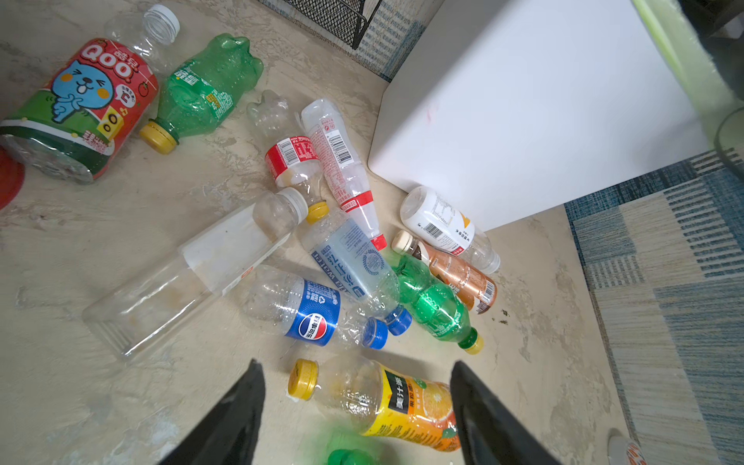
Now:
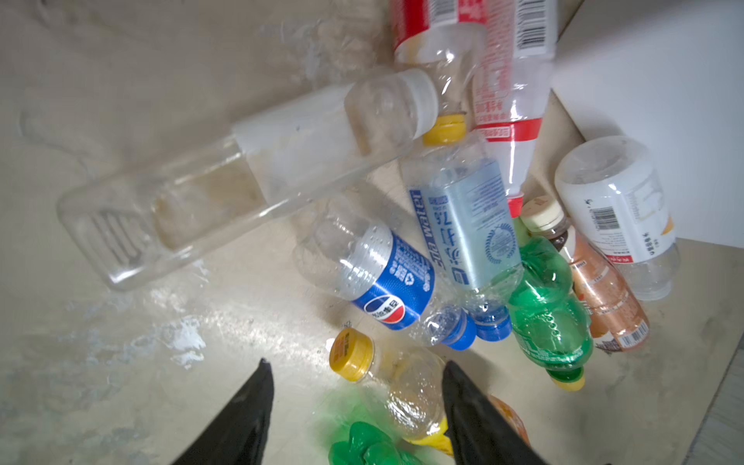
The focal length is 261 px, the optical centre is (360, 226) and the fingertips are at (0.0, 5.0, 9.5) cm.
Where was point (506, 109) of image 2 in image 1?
[349, 192]
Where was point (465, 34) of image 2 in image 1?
[309, 165]
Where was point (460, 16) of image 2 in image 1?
[301, 159]
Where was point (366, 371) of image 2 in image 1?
[315, 385]
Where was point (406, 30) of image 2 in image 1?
[276, 171]
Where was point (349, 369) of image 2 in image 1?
[302, 388]
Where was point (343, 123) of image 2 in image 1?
[256, 229]
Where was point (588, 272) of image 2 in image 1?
[441, 264]
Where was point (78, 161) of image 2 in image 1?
[63, 309]
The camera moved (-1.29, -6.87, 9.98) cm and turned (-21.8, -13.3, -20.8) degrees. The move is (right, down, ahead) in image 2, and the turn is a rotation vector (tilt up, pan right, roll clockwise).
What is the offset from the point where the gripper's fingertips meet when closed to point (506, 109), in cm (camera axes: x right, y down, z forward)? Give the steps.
Same point in image 1: (349, 192)
Lens distortion: small, but non-square pixels can throw off triangulation
Estimated depth ≈ 19.3 cm
Right of the camera ≈ 10.9 cm
Down from the camera ≈ -8.1 cm
From the fingertips = (right, down, depth) − fingertips = (10.9, -8.1, 19.3) − (0.0, 5.0, 9.5) = (10.9, -13.1, 9.8) cm
Between the fingers? no
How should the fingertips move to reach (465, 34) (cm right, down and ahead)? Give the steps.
Same point in image 1: (309, 165)
Lens distortion: small, but non-square pixels can throw off triangulation
Estimated depth ≈ 15.6 cm
Right of the camera ≈ 6.4 cm
Down from the camera ≈ -10.8 cm
From the fingertips = (right, down, depth) − fingertips = (6.4, -10.8, 15.6) − (0.0, 5.0, 9.5) = (6.4, -15.8, 6.1) cm
Between the fingers? no
